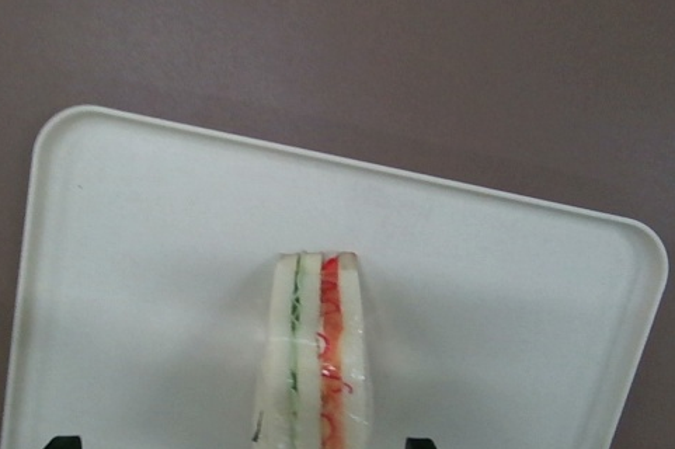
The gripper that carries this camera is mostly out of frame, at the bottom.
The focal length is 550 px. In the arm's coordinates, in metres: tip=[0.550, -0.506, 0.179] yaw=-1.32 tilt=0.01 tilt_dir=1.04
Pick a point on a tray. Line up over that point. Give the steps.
Tray: pixel (131, 291)
Spot straight below the gripper: (266, 328)
Gap right in the image: about -0.086 m
Gap up in the image: about 0.013 m
Image right, in the arm's axes = (cos(yaw), sin(yaw)) = (cos(-1.32), sin(-1.32)) = (0.248, -0.969)
Image up, in the arm's axes = (-sin(yaw), cos(yaw)) = (0.969, 0.248)
Move = gap right * image right + gap up * image up = -0.086 * (0.248, -0.969) + 0.013 * (0.969, 0.248) = (-0.009, 0.087) m
New position = tip + move = (0.550, -0.506) + (-0.009, 0.087) = (0.541, -0.419) m
Distance to move = sqrt((-0.009)^2 + 0.087^2) = 0.087 m
Lined up already (within 0.02 m)? 0.087 >= 0.02, so no
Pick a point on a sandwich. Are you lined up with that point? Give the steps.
Sandwich: pixel (315, 390)
Spot straight below the gripper: (266, 328)
Gap right in the image: about 0.026 m
Gap up in the image: about -0.025 m
Image right, in the arm's axes = (cos(yaw), sin(yaw)) = (cos(-1.32), sin(-1.32)) = (0.248, -0.969)
Image up, in the arm's axes = (-sin(yaw), cos(yaw)) = (0.969, 0.248)
Move = gap right * image right + gap up * image up = 0.026 * (0.248, -0.969) + (-0.025) * (0.969, 0.248) = (-0.018, -0.031) m
New position = tip + move = (0.550, -0.506) + (-0.018, -0.031) = (0.532, -0.537) m
Distance to move = sqrt((-0.018)^2 + (-0.031)^2) = 0.036 m
Lined up (within 0.02 m)? 0.036 >= 0.02, so no
